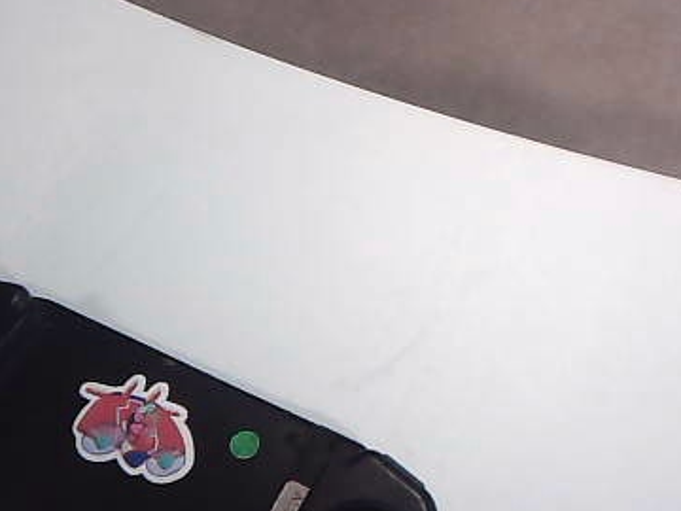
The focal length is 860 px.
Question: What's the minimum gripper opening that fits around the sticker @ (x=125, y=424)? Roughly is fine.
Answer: 0.03 m.

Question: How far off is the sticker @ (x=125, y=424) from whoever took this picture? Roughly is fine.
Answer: 0.29 m.

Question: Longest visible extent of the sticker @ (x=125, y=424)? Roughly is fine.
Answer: 0.04 m.

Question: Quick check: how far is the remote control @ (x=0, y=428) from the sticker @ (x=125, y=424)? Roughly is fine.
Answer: 0.04 m.

